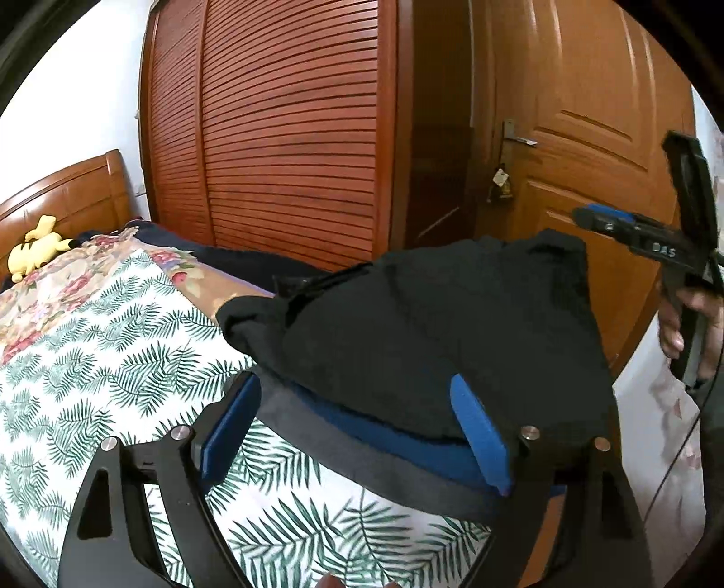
So how far away from us is the point at (158, 405) in this picture? 34.2 centimeters
The point at (404, 197) — depth? 51.1 centimeters
Is the point at (365, 105) set back farther from the camera than the point at (556, 119)? Nope
Depth-wise, which is further back, the point at (158, 362) or the point at (182, 149)? The point at (182, 149)
What's the distance from my viewpoint to the point at (305, 404)? 27.5 centimeters
Quick check: how far is the point at (158, 405) from the point at (365, 105)? 63.2 centimeters
